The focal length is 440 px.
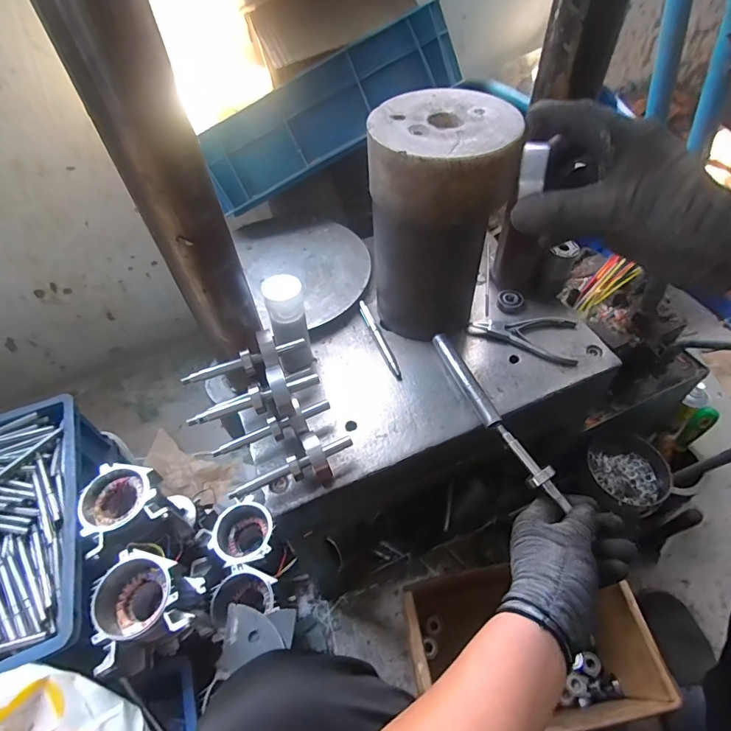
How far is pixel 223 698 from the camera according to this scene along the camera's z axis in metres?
0.338

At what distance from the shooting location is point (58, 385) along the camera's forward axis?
3.681ft

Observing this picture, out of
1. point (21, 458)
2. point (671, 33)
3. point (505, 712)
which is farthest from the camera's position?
point (21, 458)

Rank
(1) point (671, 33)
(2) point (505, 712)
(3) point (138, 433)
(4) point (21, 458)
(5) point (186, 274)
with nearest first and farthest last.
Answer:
1. (2) point (505, 712)
2. (5) point (186, 274)
3. (1) point (671, 33)
4. (4) point (21, 458)
5. (3) point (138, 433)

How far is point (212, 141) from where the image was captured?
0.628 metres

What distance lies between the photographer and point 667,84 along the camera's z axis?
508 millimetres

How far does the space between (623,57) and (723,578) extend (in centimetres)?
124.4

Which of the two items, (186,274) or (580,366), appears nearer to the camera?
(186,274)

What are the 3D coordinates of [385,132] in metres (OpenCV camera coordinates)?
(0.018, -0.219, 0.410)

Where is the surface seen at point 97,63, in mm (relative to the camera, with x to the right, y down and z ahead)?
(-168, -190, 274)

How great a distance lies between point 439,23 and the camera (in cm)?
63.7

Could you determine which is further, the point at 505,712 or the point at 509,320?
the point at 509,320

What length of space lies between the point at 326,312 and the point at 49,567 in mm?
506

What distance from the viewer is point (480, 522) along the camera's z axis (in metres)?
0.804

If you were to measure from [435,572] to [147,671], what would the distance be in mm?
485

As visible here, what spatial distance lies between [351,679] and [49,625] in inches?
16.85

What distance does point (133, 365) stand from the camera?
3.804 feet

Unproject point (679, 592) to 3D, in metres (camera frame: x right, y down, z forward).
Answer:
(0.561, 0.404, 0.779)

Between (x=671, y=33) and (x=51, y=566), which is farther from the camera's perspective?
(x=51, y=566)

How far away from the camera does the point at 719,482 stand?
2.938 feet

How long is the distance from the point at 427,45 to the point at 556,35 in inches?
11.78

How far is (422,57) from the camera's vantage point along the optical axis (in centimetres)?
64.4

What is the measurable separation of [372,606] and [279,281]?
0.620m
